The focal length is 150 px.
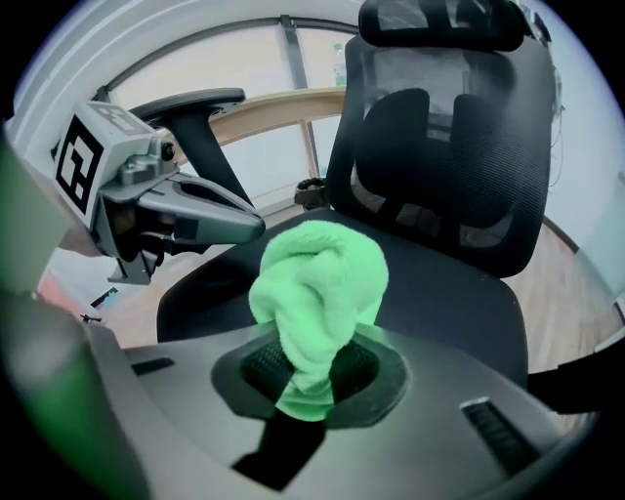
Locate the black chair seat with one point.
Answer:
(459,292)

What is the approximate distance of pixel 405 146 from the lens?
0.748 feet

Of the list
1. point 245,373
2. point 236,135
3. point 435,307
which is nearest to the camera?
point 245,373

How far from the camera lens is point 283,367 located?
0.08m

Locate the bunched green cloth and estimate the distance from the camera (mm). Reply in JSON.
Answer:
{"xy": [317, 277], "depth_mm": 77}

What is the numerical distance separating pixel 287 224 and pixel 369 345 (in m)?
0.29

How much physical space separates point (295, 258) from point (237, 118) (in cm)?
49.4

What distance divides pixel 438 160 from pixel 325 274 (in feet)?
1.00

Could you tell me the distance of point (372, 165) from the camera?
28.9 cm

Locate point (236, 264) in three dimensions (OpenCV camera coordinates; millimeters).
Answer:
(-128, 30, 230)

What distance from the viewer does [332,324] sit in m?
0.07

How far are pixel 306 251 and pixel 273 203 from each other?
4.489ft

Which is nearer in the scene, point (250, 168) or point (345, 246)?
point (345, 246)

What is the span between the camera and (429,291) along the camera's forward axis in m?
0.17

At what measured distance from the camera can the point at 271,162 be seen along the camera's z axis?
1.36 metres

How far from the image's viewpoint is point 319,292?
77 mm

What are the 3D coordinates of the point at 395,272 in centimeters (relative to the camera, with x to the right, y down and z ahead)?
(13.0, 4.2, 21.0)

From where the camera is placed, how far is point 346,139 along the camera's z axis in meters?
0.30

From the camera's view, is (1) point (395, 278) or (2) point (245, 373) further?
(1) point (395, 278)
